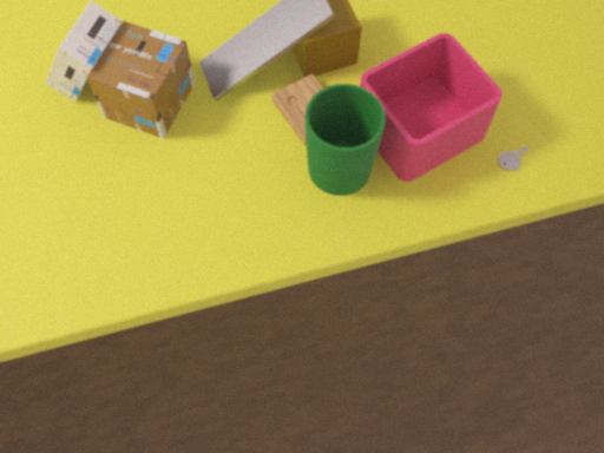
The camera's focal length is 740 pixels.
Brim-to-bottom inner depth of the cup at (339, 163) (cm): 10.7 cm
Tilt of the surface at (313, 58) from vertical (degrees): 0°
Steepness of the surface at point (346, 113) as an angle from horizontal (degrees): 87°
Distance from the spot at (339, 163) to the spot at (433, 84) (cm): 22.6 cm
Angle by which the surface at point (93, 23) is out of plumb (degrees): 62°
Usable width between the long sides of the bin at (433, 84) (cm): 10.4 cm
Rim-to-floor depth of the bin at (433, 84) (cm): 8.1 cm
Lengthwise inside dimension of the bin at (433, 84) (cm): 12.2 cm
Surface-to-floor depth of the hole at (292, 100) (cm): 0.3 cm
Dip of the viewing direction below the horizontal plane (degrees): 64°
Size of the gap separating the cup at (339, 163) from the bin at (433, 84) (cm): 1.0 cm
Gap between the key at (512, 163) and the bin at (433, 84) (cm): 2.9 cm
